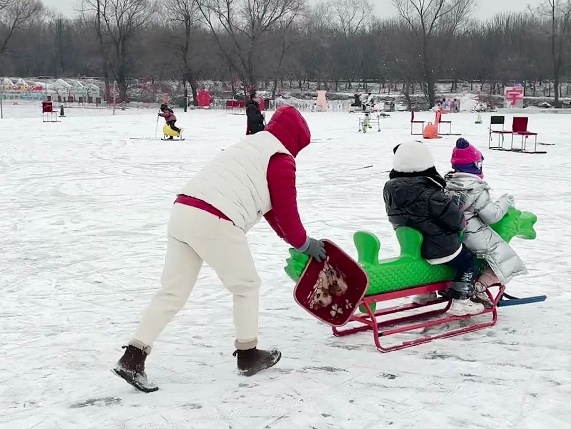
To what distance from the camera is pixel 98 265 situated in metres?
6.04

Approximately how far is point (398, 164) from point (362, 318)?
0.95m

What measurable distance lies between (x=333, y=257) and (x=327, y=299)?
0.26 meters

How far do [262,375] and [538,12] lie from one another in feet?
209

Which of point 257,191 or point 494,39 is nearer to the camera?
point 257,191

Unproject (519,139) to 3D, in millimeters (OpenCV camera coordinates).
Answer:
(7237, -2325, 21016)

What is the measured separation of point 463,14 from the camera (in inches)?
2403

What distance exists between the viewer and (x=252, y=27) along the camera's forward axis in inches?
2413

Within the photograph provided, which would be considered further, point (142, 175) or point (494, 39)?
point (494, 39)

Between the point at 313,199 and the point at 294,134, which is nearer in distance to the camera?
the point at 294,134

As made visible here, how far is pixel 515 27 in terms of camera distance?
68188mm

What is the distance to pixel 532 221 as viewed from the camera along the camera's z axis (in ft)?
14.8

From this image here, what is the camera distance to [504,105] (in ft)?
148

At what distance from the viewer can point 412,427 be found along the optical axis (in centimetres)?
297

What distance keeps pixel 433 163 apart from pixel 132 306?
2.31 metres

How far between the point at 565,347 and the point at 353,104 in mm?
45252

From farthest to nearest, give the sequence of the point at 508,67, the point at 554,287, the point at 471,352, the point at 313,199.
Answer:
the point at 508,67 > the point at 313,199 > the point at 554,287 > the point at 471,352

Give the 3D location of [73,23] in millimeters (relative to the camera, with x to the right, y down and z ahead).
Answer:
(-24357, -21870, 78125)

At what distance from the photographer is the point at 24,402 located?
3.26m

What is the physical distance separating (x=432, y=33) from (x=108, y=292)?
5765cm

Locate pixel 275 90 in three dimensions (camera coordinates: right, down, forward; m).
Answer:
(-0.92, -11.10, 60.97)

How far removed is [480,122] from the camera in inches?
1190

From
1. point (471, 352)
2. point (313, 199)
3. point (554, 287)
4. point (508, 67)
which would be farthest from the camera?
point (508, 67)
